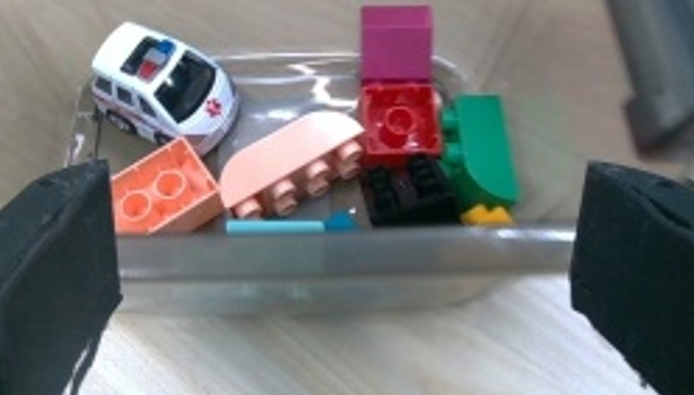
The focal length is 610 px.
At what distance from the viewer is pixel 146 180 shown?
0.251 metres

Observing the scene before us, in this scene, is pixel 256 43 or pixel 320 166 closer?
pixel 320 166

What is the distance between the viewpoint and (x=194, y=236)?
0.436 ft

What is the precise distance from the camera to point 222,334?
0.822 feet

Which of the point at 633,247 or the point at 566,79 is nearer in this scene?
the point at 633,247

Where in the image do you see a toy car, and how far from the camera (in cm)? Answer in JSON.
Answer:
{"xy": [163, 82], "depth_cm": 25.0}

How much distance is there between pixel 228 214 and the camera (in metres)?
0.247

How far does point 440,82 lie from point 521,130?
0.068 m

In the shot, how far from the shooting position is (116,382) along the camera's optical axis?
0.242 metres

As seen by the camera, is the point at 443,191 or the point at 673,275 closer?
the point at 673,275

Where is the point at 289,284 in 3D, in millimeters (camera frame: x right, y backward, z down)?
(-13, -132, 19)

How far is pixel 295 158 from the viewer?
0.246 meters

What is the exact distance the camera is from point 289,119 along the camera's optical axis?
285 millimetres

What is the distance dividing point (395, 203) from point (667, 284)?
6.55 inches

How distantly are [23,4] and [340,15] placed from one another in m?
0.149

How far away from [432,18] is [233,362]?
17.0cm

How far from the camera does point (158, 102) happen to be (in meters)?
0.249

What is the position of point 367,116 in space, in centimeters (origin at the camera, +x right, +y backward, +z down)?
(0.9, -26.3, -3.5)
